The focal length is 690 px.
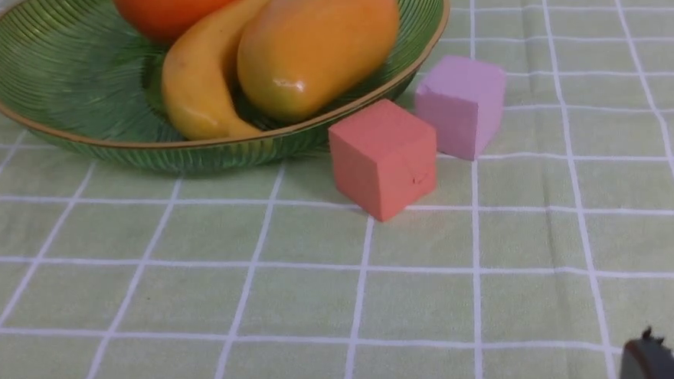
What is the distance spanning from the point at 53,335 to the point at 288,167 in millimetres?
130

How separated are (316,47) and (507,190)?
0.378ft

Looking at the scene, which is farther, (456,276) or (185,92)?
(185,92)

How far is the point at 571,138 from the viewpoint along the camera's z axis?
349mm

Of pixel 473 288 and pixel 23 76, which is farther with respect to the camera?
pixel 23 76

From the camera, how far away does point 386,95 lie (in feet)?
1.105

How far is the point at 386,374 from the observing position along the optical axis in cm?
25.4

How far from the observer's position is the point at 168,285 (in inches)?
11.82

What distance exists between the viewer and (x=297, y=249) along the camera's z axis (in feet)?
1.013

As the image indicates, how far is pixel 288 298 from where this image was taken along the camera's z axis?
11.30 inches

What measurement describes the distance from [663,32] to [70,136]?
34.3 centimetres

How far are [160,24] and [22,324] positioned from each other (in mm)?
192

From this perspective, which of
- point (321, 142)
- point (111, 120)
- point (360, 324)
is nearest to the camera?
point (360, 324)

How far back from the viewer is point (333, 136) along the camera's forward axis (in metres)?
0.314

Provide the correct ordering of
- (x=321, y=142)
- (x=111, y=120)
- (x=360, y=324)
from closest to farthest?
1. (x=360, y=324)
2. (x=321, y=142)
3. (x=111, y=120)

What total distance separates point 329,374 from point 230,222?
99 mm

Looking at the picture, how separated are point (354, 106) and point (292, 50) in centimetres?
4.3

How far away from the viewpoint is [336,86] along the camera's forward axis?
354mm

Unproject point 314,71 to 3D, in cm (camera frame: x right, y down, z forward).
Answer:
(-1.1, -5.7, 34.0)

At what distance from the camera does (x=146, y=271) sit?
0.307 m

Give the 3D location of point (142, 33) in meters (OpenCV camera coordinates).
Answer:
(-0.113, -0.091, 0.424)

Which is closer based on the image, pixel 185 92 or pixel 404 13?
pixel 185 92

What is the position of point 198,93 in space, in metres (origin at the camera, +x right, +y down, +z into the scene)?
(-0.064, -0.045, 0.336)
